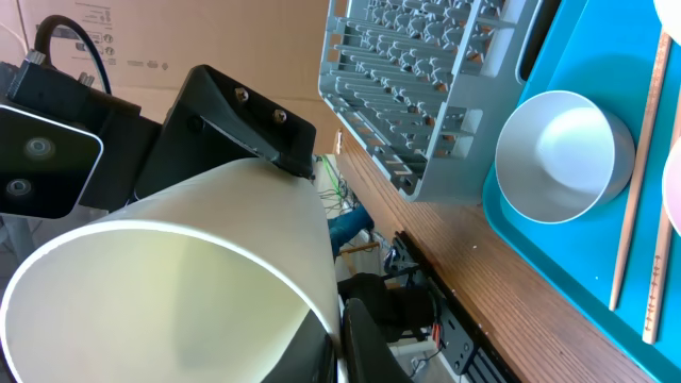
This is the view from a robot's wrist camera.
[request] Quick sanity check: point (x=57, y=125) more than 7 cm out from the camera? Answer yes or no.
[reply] Yes
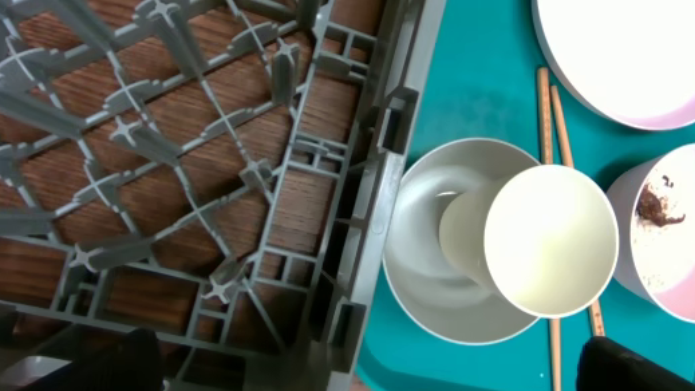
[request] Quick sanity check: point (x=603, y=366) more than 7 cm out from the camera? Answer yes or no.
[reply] Yes
